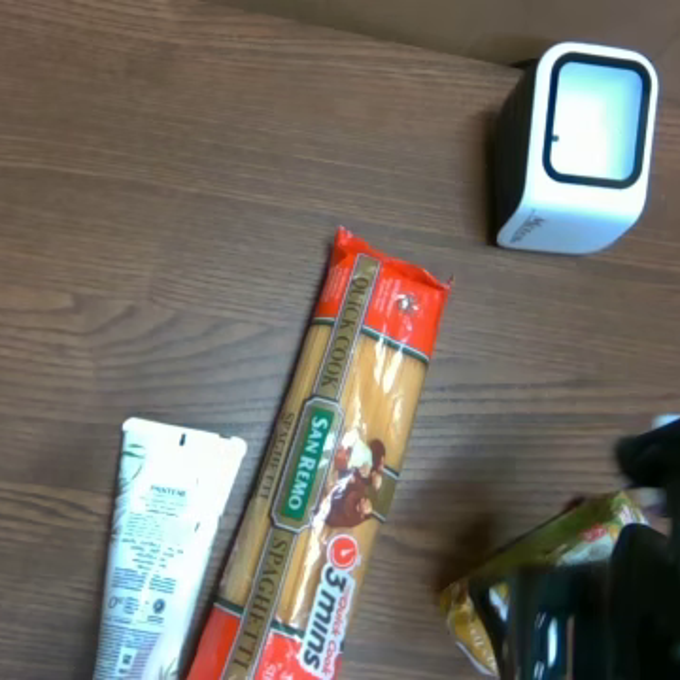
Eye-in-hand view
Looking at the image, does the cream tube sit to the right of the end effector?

nope

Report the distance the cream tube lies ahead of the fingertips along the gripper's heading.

The forward distance from the fingertips along the gripper's pointing direction to the cream tube is 22.8 cm.

